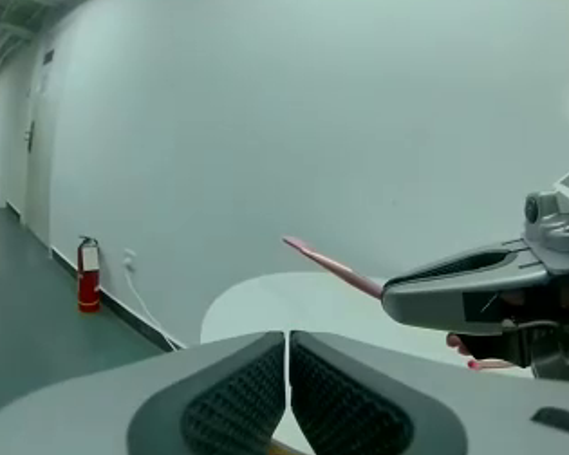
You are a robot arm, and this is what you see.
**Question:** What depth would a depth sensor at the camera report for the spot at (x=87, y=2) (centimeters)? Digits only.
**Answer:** 153.8

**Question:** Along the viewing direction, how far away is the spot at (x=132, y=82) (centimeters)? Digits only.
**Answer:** 127.1

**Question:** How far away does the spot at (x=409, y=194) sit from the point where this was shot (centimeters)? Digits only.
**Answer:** 76.3

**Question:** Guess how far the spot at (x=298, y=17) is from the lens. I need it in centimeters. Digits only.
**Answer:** 83.0

